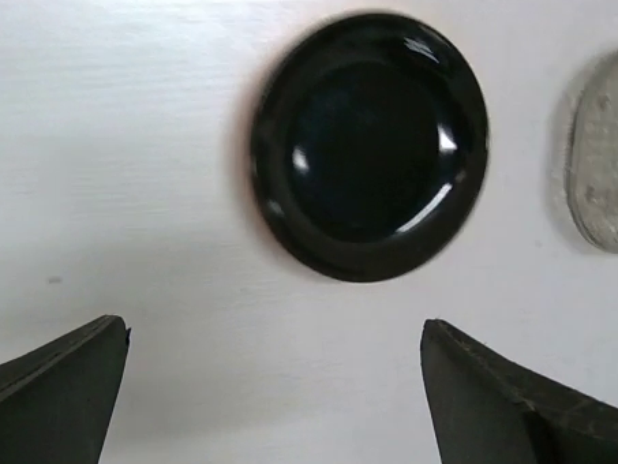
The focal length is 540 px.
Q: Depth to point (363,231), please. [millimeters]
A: 322 mm
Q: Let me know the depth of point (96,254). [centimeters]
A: 29.9 cm
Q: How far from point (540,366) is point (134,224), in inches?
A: 12.4 in
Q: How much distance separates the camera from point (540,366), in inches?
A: 16.1 in
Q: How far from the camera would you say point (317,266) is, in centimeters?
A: 31.8 cm
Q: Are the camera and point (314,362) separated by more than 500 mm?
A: no
